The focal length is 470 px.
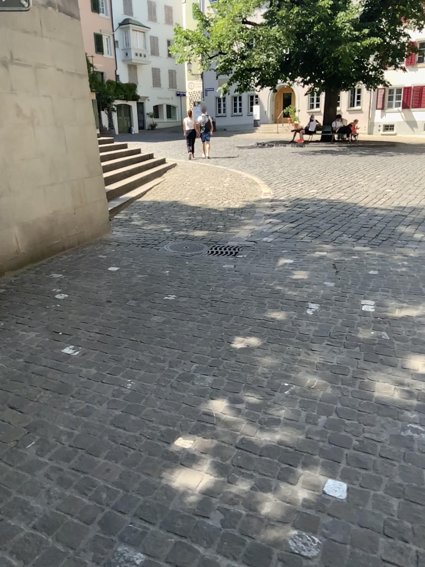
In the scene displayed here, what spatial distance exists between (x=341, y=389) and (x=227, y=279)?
1.88 metres

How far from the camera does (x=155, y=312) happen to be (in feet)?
11.7

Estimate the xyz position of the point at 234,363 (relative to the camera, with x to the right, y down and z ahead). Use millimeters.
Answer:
(128, 488, 2822)

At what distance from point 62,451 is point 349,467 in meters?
1.23

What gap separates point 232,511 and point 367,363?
1.42 metres

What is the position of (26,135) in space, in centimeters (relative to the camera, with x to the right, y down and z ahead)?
(-186, -146, 468)

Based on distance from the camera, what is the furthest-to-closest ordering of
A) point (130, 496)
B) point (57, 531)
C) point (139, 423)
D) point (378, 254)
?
1. point (378, 254)
2. point (139, 423)
3. point (130, 496)
4. point (57, 531)

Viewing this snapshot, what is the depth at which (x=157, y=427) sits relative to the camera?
2217 millimetres

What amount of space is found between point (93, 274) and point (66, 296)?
1.90 feet

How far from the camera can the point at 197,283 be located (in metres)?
4.14

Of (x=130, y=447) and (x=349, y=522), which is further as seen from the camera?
(x=130, y=447)

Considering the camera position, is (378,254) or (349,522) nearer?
(349,522)

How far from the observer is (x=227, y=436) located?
7.09 ft

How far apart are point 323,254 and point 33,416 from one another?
338 centimetres

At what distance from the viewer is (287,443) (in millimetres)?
2119

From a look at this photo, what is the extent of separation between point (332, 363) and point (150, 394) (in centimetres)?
110

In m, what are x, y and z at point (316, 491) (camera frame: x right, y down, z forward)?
(0.40, 0.82, 1.84)

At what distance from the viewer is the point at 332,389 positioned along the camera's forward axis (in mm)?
2539

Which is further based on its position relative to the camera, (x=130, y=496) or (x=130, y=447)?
(x=130, y=447)

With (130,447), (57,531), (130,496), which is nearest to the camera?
(57,531)

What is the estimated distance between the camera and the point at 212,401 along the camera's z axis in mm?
2439

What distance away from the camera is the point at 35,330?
323 centimetres

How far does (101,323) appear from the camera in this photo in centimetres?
335
